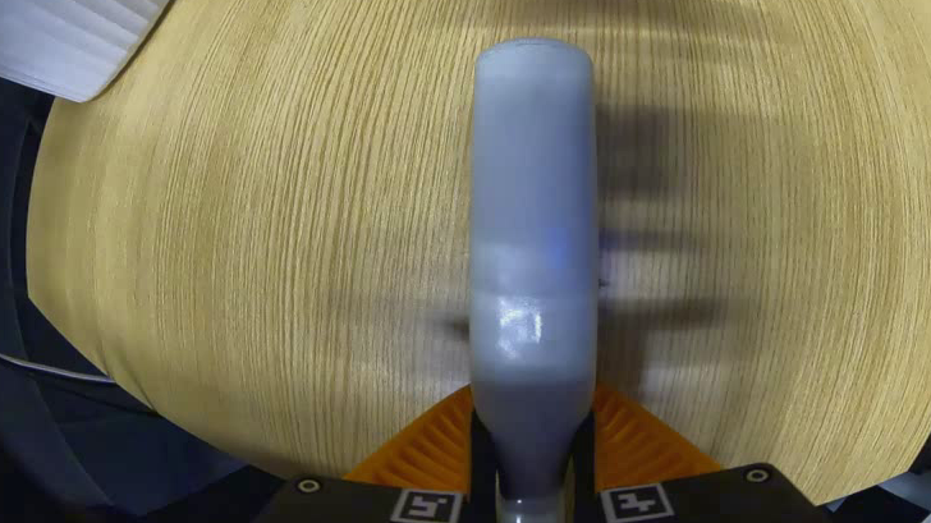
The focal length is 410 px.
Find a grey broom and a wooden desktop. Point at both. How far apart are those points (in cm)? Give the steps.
Grey broom: pixel (532, 249), depth: about 9.8 cm
Wooden desktop: pixel (274, 183), depth: about 16.6 cm
Gap in the image plane: about 11.9 cm
Depth gap = 16.6 - 9.8 = 6.8 cm
Total distance = sqrt(gap in the image plane^2 + depth gap^2) = sqrt(11.9^2 + 6.8^2) = 13.7 cm
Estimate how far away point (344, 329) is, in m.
0.153
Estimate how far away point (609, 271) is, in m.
0.145
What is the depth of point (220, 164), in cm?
17.2
